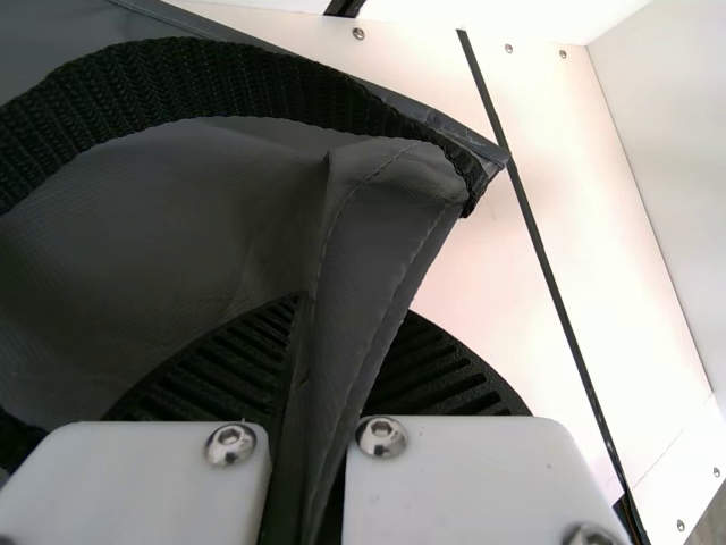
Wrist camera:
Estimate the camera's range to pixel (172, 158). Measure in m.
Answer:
0.283 m
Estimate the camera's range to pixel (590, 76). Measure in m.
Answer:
0.705 m
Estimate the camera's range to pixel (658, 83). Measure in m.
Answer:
0.655 m
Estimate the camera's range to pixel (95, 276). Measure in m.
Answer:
0.248 m
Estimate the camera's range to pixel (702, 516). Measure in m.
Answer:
0.576 m
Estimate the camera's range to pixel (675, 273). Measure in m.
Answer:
0.682 m
